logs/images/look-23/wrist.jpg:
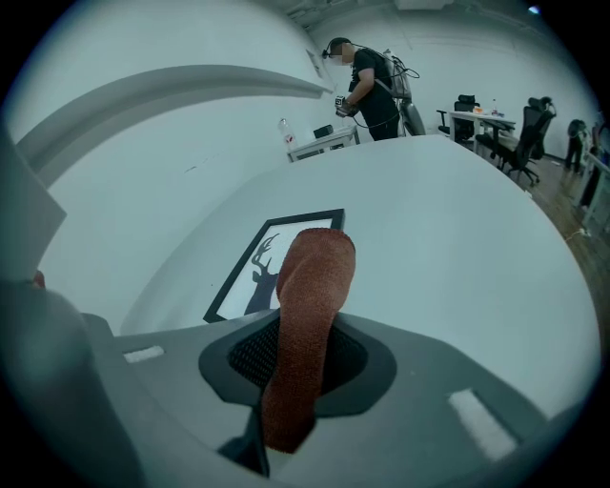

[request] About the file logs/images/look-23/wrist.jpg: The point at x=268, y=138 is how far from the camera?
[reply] 97.7 cm
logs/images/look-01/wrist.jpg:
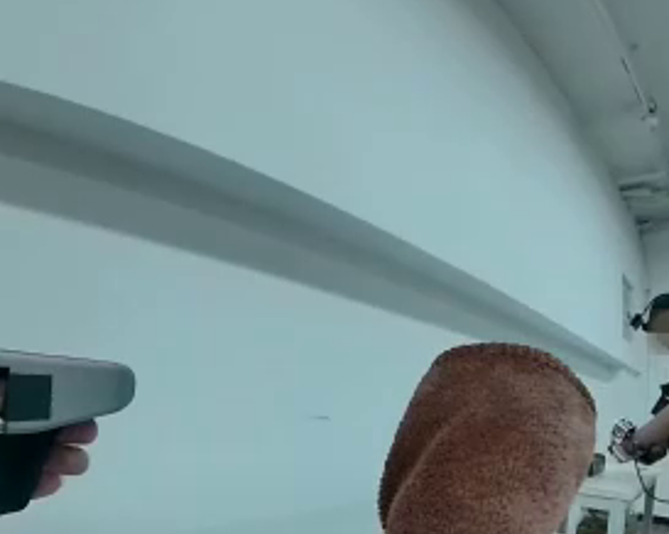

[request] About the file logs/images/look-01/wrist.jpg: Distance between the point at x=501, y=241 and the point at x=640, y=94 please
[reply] 157.3 cm
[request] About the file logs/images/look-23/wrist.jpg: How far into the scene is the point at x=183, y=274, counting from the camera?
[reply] 30.5 cm
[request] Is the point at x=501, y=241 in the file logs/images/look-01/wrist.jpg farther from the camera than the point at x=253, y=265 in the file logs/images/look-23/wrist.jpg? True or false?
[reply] True
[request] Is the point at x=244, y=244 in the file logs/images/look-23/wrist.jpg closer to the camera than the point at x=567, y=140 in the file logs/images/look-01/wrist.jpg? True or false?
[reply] True
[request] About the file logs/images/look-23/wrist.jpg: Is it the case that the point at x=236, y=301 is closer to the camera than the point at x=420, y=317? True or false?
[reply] False
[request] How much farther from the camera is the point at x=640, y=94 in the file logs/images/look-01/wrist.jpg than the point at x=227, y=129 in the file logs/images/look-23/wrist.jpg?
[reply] 106.3 cm
